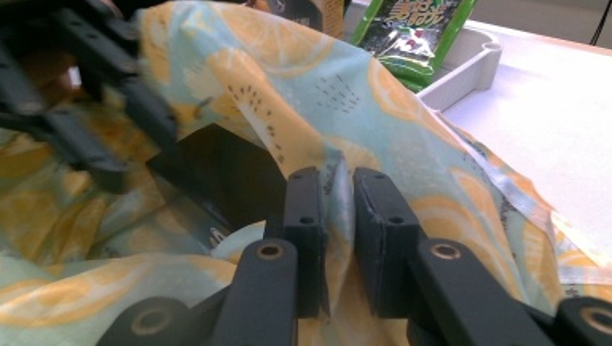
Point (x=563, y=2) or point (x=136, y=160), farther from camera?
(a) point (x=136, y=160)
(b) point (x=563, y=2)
(b)
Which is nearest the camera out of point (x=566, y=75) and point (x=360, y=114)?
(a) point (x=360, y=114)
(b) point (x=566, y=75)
(a)
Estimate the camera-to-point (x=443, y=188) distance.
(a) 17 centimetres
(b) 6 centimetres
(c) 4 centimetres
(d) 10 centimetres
(d)
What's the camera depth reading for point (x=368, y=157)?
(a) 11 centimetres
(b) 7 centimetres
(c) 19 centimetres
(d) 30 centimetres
(a)
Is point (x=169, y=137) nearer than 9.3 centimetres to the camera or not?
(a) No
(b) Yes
(a)
